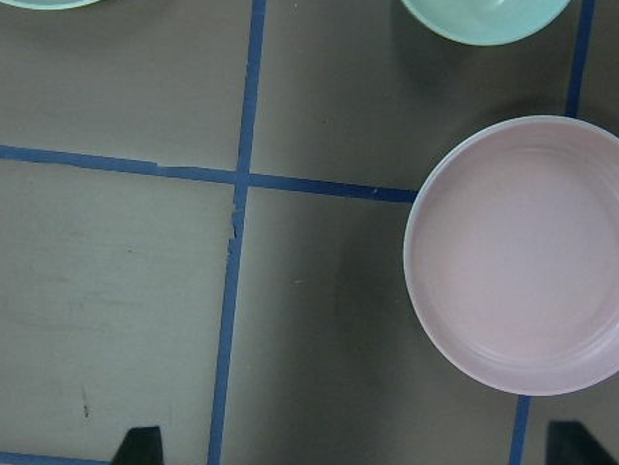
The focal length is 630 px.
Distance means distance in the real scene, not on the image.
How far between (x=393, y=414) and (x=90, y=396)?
243mm

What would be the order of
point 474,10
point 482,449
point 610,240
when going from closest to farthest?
point 474,10
point 610,240
point 482,449

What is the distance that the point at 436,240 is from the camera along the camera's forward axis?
18.76 inches

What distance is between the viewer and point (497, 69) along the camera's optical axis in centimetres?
46.6

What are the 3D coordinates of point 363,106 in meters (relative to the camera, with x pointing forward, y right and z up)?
(0.470, 0.040, 0.094)

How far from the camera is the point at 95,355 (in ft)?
1.646

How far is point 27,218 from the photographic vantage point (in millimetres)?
480

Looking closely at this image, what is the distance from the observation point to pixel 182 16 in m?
0.455

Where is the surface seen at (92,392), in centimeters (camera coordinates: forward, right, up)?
(50.7, -17.2, -12.7)

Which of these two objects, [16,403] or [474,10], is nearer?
[474,10]

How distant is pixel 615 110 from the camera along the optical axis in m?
0.473

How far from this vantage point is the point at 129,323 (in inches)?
19.59

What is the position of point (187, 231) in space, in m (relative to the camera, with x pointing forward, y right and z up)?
(0.485, -0.093, 0.001)

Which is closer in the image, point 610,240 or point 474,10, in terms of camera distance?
point 474,10

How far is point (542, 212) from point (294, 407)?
0.247 m

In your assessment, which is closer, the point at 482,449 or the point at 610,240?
the point at 610,240

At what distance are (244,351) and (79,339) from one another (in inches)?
5.09

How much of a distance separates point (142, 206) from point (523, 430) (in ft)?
1.161

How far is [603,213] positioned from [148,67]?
0.357m

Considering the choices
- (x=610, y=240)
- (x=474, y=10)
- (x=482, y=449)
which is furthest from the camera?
(x=482, y=449)

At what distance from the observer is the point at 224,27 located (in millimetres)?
457

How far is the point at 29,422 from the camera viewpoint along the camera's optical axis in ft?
1.677

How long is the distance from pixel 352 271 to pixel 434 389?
11.8 centimetres
